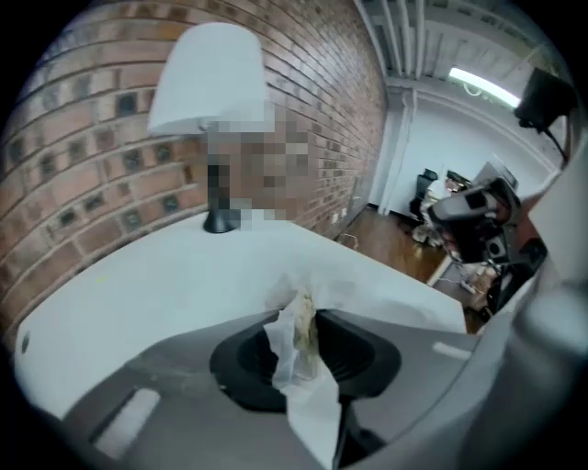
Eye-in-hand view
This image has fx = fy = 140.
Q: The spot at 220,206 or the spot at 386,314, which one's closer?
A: The spot at 386,314 is nearer the lens.
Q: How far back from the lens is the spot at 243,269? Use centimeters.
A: About 19.5cm.
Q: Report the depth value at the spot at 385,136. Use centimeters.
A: The camera is 209.8cm from the spot at 385,136.
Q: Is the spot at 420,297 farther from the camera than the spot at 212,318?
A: Yes.
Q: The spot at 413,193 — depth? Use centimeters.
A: 218.6cm or so.
